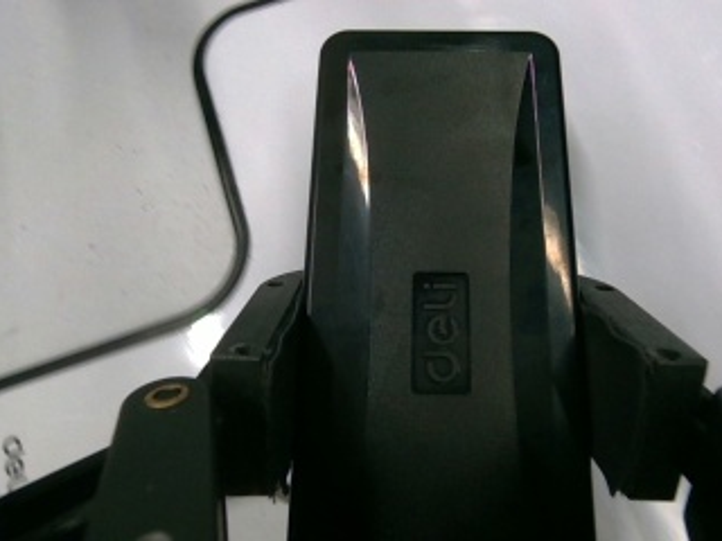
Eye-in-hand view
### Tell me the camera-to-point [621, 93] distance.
About 5.0 inches

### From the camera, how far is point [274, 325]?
About 2.8 inches

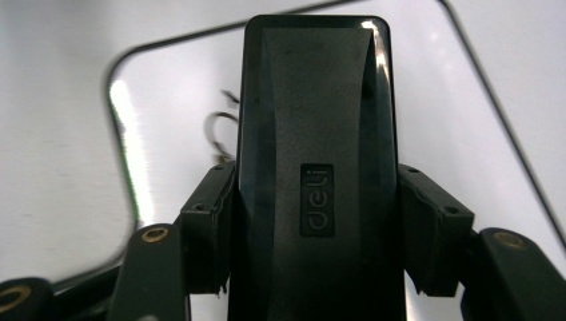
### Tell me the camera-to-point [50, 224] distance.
About 4.3 inches

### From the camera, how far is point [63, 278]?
About 4.1 inches

